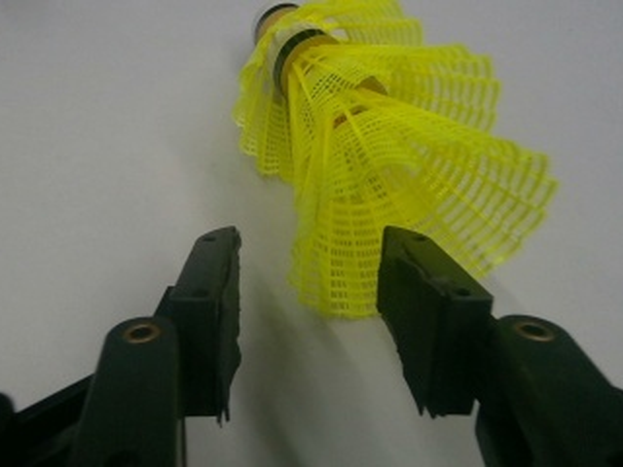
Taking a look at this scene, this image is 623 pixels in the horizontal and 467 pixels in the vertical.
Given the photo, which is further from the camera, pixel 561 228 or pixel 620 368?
pixel 561 228

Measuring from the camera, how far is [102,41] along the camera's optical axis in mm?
171

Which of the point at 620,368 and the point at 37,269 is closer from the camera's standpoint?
the point at 37,269

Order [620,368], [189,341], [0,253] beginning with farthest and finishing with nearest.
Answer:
[620,368] → [0,253] → [189,341]

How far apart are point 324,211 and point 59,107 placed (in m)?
0.107

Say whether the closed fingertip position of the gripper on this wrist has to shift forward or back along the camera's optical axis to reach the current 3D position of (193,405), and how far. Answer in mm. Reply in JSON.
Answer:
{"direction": "back", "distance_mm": 43}

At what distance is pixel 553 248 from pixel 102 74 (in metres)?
0.182

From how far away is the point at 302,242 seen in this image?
0.119 meters

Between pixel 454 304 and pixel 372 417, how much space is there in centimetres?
5.6

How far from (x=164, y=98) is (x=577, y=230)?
164 mm

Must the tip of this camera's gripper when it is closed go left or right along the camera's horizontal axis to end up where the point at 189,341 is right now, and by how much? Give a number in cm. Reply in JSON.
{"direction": "left", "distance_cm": 1.9}

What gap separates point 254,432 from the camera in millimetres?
103

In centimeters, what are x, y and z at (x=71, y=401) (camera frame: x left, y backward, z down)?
(3.5, -5.9, 2.5)

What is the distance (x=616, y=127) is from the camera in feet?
0.692

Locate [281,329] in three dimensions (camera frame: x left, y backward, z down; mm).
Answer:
(9, -119, 27)

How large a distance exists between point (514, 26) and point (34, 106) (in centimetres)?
24.9

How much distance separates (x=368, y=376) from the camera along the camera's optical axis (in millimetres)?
117

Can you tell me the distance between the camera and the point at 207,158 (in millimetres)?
148

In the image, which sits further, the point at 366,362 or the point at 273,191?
the point at 273,191

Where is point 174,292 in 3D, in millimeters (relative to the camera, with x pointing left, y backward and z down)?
(23, -69, 10)

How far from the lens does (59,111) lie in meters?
0.145

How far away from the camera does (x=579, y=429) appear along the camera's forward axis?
0.051m

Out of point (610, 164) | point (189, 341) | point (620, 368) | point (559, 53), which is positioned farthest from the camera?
point (559, 53)

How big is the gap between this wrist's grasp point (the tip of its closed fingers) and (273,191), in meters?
0.041

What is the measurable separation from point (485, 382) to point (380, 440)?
4.9cm

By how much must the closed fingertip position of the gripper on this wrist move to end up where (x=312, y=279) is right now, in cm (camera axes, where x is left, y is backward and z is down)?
(-0.1, -1.1, 0.7)

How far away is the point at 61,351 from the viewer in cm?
10.2
